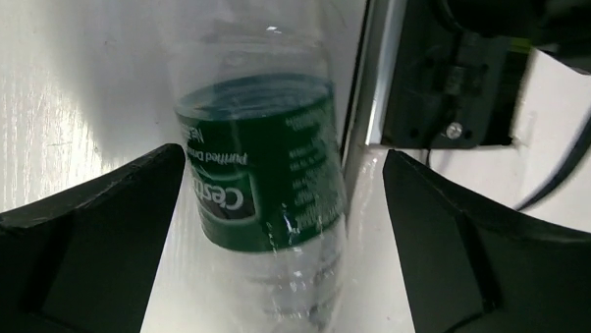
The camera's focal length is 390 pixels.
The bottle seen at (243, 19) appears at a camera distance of 17.5 cm.
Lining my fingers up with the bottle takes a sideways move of 1.9 cm to the left.
